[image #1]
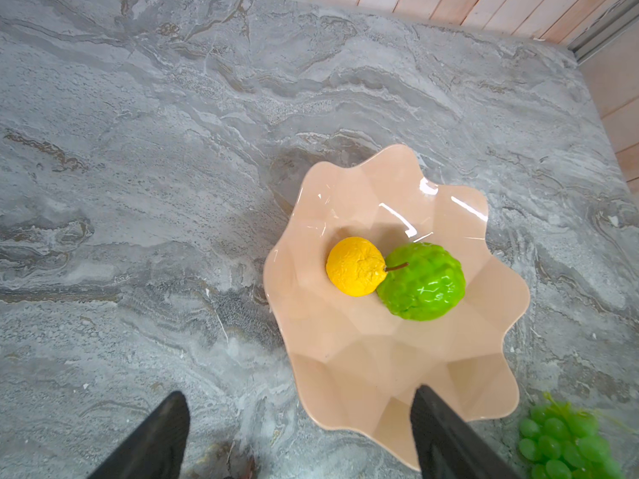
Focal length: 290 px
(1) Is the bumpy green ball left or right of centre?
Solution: Right
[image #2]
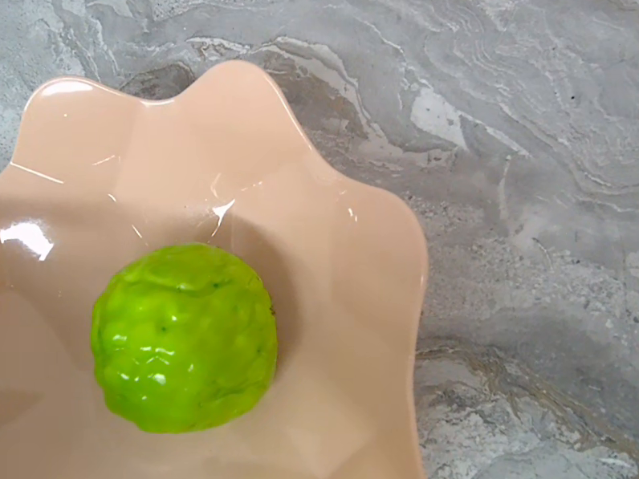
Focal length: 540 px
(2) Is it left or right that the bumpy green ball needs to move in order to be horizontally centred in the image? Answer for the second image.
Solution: Right
